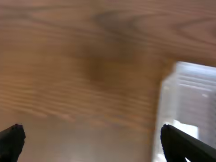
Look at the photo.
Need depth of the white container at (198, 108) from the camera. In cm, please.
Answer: 30.4cm from the camera.
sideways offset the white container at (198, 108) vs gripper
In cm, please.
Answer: Just about 22.5cm to the right.
